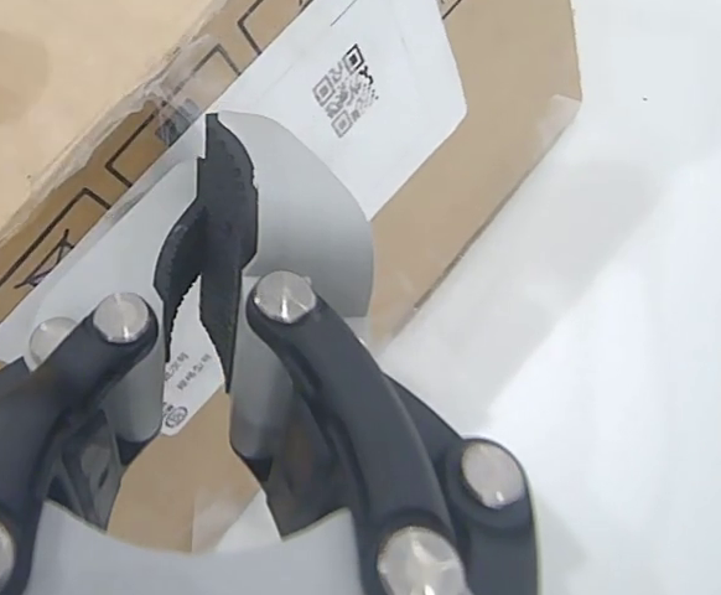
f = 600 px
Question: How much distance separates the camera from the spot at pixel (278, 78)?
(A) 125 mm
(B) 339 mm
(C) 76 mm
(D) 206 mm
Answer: A

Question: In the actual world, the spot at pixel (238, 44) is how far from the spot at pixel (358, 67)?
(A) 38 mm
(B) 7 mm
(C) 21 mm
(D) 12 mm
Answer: A

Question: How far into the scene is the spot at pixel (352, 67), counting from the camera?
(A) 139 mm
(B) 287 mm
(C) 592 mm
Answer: A

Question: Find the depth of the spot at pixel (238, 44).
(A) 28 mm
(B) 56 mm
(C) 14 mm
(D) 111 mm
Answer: D

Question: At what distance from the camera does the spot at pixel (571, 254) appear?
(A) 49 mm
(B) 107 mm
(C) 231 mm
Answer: C

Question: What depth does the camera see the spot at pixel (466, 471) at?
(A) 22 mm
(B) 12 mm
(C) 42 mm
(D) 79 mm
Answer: D

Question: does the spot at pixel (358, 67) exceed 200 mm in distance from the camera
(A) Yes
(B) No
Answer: B

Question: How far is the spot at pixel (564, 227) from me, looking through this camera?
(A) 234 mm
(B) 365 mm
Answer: A

